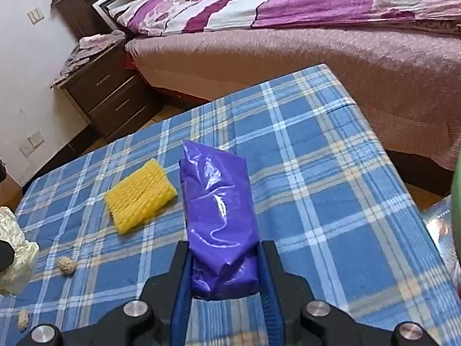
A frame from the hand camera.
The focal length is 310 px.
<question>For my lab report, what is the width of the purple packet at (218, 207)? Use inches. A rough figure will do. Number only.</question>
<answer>1</answer>
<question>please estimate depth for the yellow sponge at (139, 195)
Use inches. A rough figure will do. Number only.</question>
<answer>13</answer>
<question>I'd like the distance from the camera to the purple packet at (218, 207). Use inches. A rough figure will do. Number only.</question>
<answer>5</answer>
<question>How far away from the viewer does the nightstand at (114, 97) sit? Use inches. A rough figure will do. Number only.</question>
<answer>66</answer>
